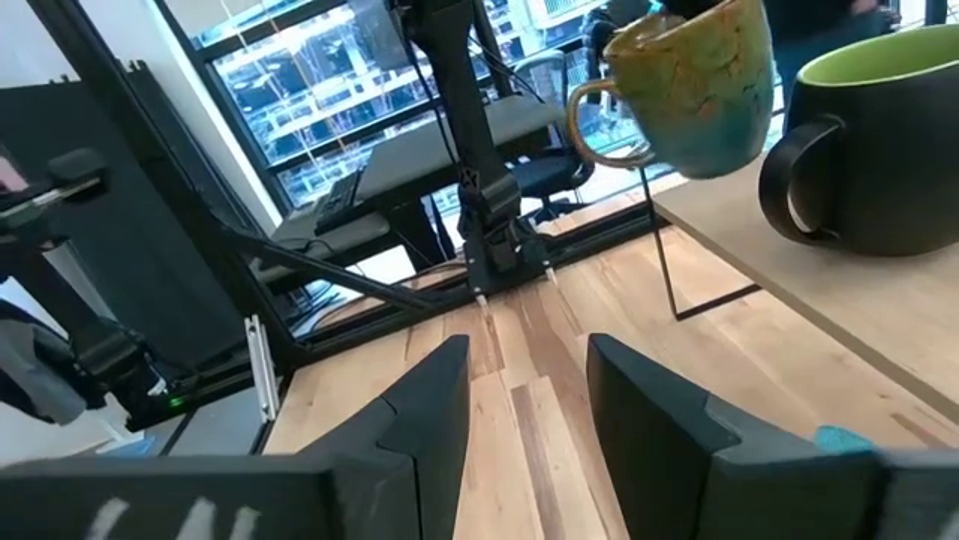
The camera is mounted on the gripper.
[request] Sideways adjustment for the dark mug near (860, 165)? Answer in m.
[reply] Right: 0.182 m
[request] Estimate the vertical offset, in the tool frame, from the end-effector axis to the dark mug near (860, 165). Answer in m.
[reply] Up: 0.019 m
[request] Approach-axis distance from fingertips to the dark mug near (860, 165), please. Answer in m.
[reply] 0.156 m
